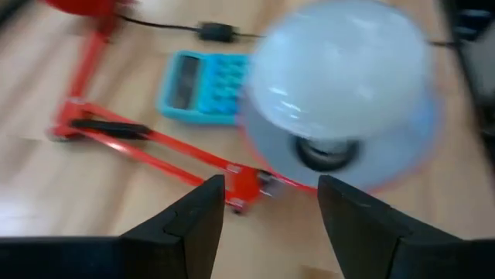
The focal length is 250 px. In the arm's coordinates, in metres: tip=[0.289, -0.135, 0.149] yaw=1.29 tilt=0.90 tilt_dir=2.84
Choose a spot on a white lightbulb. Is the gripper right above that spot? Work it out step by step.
White lightbulb: at (339, 74)
Where the gripper would land: (257, 247)
Error right in the image ≈ 0.038 m
Error up in the image ≈ 0.059 m
Image right, in the arm's axes = (cos(yaw), sin(yaw)) = (cos(1.29), sin(1.29)) = (0.277, 0.961)
Image up, in the arm's axes = (-sin(yaw), cos(yaw)) = (-0.961, 0.277)
Move = error right × image right + error up × image up = 0.038 × (0.277, 0.961) + 0.059 × (-0.961, 0.277) = (-0.046, 0.053) m
Goal = tip + move = (0.289, -0.135) + (-0.046, 0.053) = (0.243, -0.082) m
Length of the move = √((-0.046)² + 0.053²) = 0.070 m
Lined up (within 0.02 m)? 0.070 ≥ 0.02, so no
